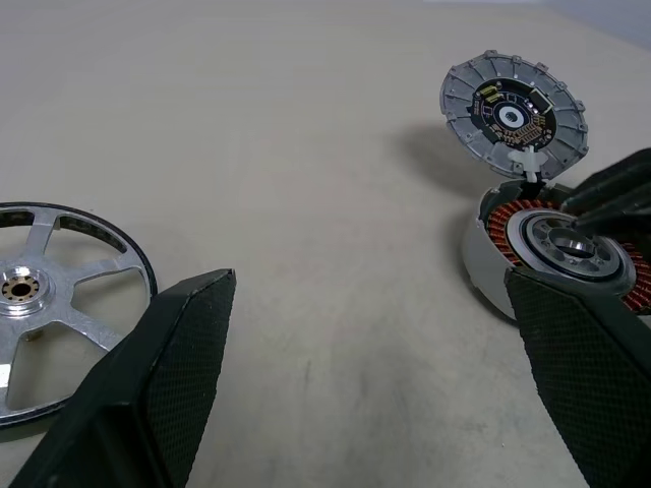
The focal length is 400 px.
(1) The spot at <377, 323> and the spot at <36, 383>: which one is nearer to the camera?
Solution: The spot at <36, 383>
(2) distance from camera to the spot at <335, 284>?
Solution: 0.181 meters
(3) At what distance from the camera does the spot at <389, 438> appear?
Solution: 0.136 meters
